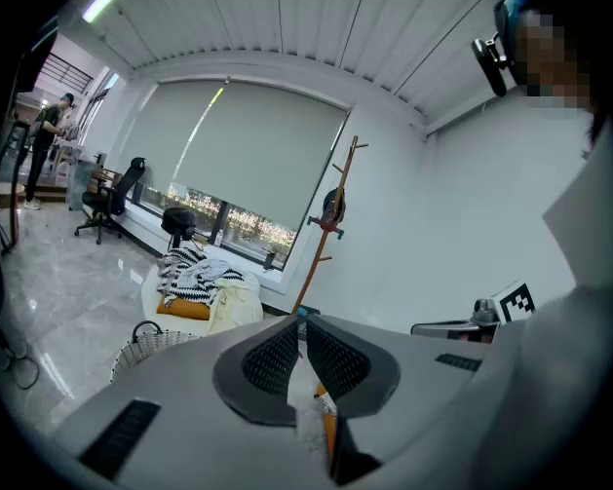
Question: How far into the scene is the spot at pixel x=365, y=219, counting from the camera in feet? Round it. Leave out the unit.
Answer: 5

Question: What distance separates the spot at pixel x=424, y=160 from the camera in feet? Round it. Leave out the unit.
Answer: 5

Question: Quick check: how far is the spot at pixel x=266, y=173 from the spot at pixel x=188, y=169 in feet? Round it. Leave out the unit.
Answer: 3

Question: How far off is the spot at pixel x=188, y=169 from whoever took this picture in feet? Round it. Leave out the unit.
Answer: 4

Question: Judge whether the spot at pixel x=246, y=181 lies more than 2 ft away from the camera.
Answer: yep

Question: Estimate how far from the lens the spot at pixel x=286, y=197 is. Use feet. Round it. Leave out the unit.
Answer: 5

